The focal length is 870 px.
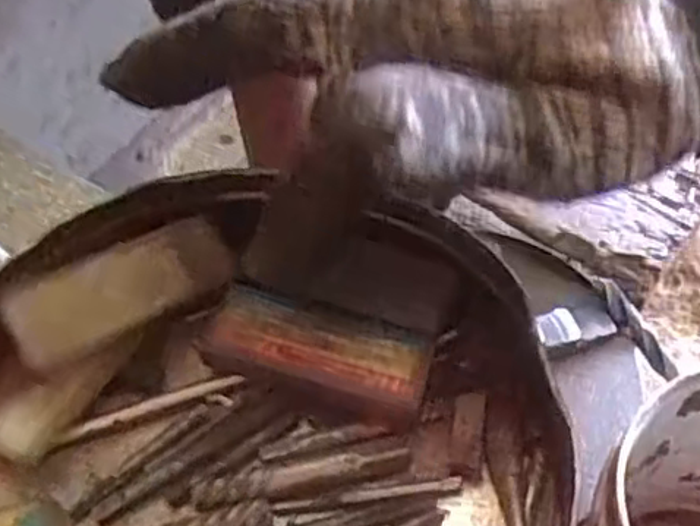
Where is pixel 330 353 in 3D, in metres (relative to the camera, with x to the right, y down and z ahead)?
(-0.006, 0.030, 0.290)

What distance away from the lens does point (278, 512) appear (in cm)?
27.9

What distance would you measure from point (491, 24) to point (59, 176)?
0.275 metres

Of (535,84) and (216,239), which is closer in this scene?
(535,84)

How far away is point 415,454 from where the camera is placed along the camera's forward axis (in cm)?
28.5

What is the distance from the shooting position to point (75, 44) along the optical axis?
21.92 inches

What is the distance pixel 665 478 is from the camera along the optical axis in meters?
0.607

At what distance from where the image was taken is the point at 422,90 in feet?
0.694

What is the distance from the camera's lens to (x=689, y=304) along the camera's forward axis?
2.457 feet

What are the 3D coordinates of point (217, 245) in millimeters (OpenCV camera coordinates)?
(-46, -6, 308)

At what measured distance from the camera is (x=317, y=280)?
1.023 ft

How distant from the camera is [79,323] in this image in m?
0.282

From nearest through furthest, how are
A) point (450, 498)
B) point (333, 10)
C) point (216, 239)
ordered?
point (333, 10), point (450, 498), point (216, 239)

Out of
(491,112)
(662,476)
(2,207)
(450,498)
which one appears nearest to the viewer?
(491,112)

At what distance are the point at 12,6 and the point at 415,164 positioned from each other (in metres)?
0.387

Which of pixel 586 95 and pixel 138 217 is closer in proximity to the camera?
pixel 586 95

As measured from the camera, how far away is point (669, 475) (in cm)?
60.3

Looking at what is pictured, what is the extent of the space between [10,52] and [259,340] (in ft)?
1.038

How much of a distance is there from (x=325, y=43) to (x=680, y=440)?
43.2cm

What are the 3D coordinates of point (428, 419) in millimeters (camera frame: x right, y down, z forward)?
(26, 52, 291)

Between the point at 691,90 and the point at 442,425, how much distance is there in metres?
0.133

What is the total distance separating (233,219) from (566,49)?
5.44 inches
